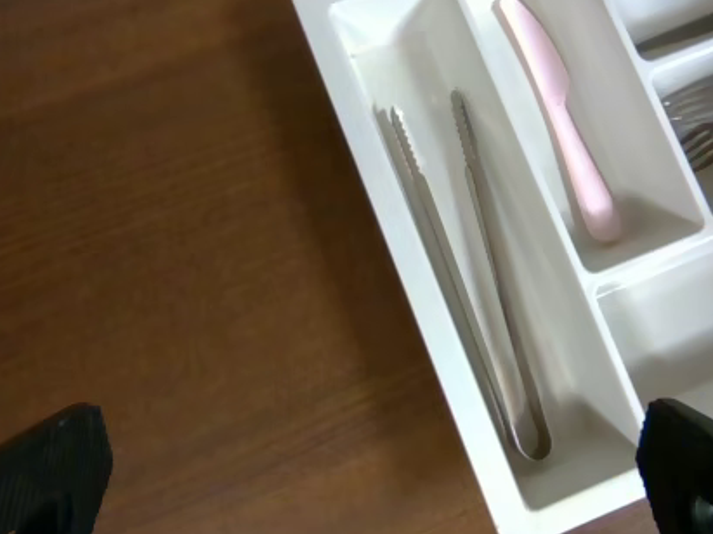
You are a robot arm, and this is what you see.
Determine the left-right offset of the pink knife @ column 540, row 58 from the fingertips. Right 10.7 cm.
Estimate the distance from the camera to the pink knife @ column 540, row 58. 37.1 cm.
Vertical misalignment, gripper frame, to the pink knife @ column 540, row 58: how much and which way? Up 1.3 cm.
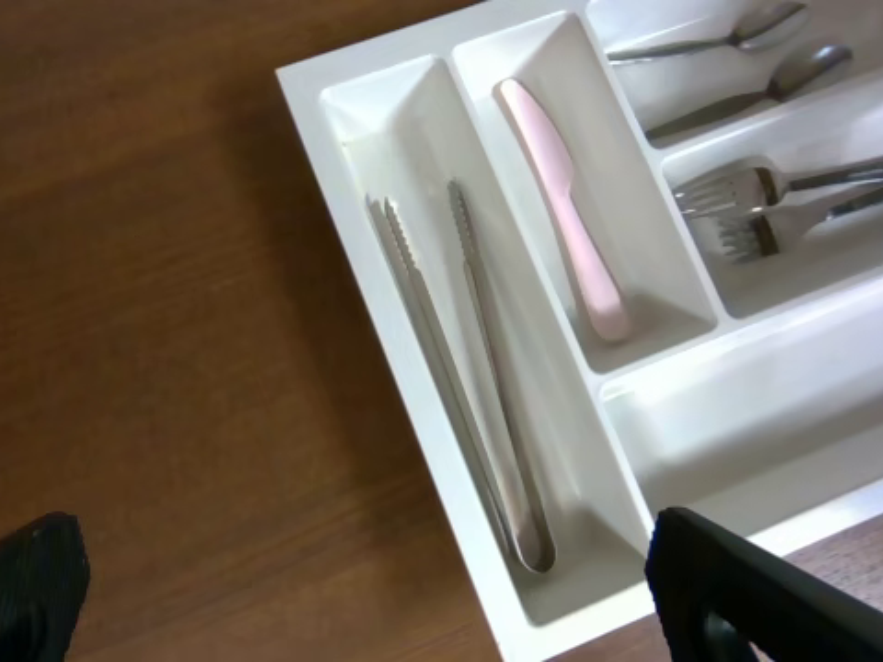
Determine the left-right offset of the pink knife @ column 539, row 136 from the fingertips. Right 10.5 cm.
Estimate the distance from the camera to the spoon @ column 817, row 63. 37.6 cm.
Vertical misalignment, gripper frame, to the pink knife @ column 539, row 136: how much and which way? Up 1.8 cm.
